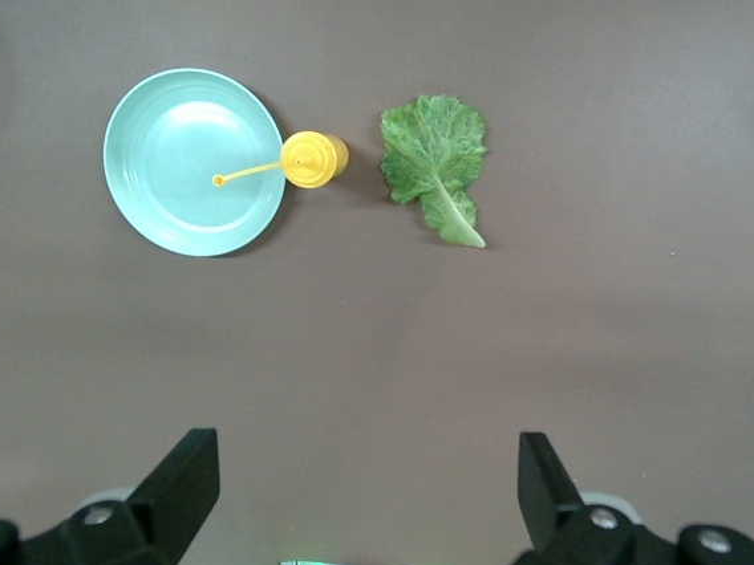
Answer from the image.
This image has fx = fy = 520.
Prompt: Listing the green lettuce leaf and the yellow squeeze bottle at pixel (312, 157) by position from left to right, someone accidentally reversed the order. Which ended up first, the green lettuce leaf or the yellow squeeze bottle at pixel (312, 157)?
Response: the green lettuce leaf

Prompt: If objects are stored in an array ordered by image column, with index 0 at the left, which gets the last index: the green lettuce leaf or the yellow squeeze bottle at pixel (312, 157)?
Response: the green lettuce leaf

